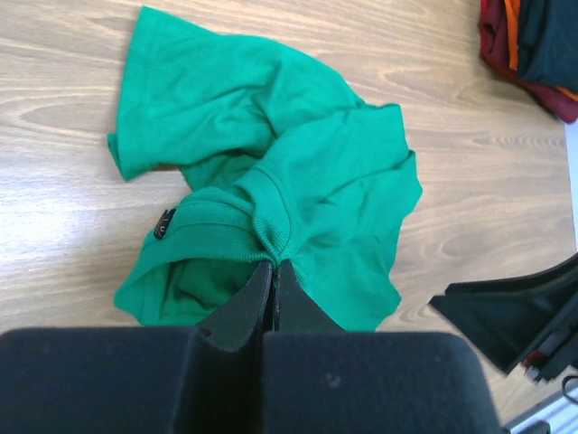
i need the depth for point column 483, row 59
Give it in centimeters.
around 51.0 centimeters
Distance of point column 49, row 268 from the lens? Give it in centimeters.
around 24.0 centimeters
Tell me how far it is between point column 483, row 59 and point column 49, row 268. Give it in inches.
around 23.1 inches
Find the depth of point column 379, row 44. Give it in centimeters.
around 40.7 centimeters
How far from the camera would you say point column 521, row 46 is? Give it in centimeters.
around 45.4 centimeters
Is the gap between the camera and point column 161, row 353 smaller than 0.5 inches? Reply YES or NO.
NO
